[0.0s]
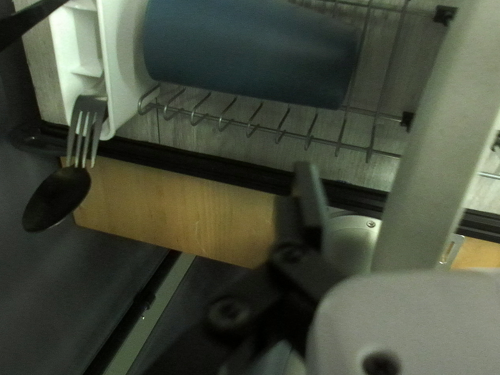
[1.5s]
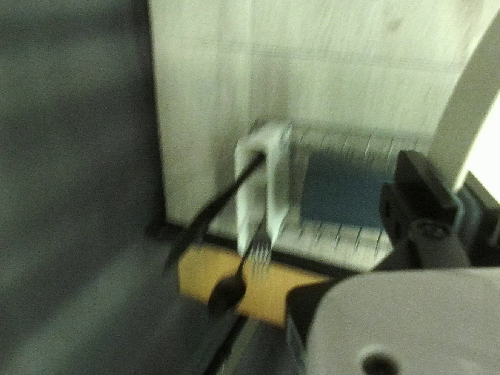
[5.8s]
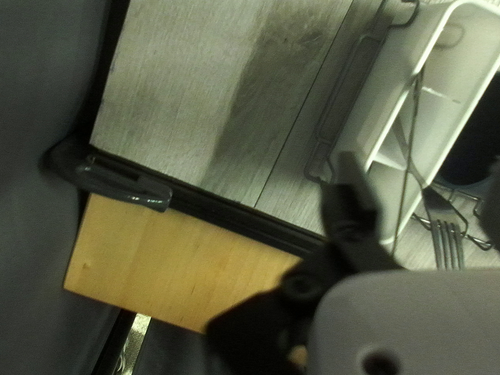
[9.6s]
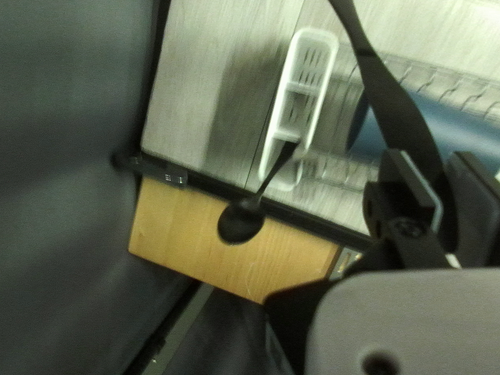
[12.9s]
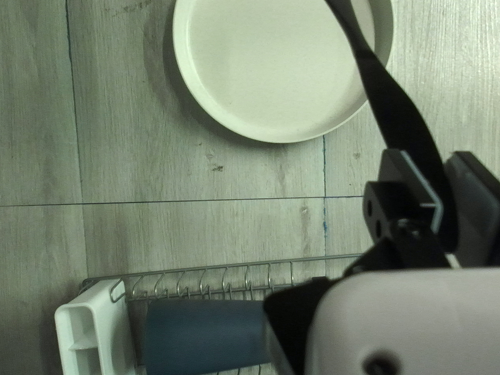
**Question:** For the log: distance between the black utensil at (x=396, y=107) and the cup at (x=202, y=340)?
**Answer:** Approximately 34.2 centimeters.

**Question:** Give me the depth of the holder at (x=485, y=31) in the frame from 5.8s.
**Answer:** About 22.2 centimeters from the camera.

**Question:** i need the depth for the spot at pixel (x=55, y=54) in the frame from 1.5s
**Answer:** 43.5 centimeters or so.

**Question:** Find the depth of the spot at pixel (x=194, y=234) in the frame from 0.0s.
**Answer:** The camera is 53.0 centimeters from the spot at pixel (x=194, y=234) in the frame from 0.0s.

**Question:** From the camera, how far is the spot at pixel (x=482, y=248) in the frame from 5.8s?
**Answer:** It's roughly 38.6 centimeters from the lens.

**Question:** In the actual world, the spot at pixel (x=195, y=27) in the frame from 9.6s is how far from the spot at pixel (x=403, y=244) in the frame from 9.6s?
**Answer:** It comes to 40.5 centimeters.

